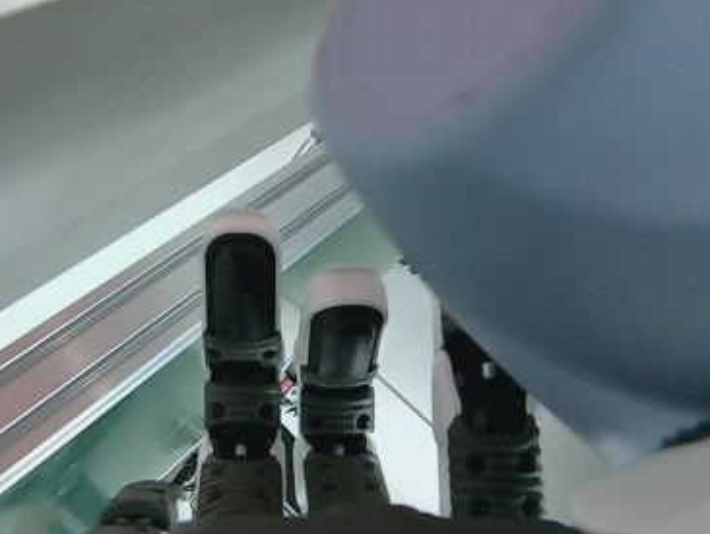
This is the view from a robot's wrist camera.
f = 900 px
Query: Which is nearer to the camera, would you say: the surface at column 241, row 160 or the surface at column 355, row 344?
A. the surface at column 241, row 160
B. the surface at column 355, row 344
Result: B
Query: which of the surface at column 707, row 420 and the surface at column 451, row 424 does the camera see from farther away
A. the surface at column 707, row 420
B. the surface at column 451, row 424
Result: B
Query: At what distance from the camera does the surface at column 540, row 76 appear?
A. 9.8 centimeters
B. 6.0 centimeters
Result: A
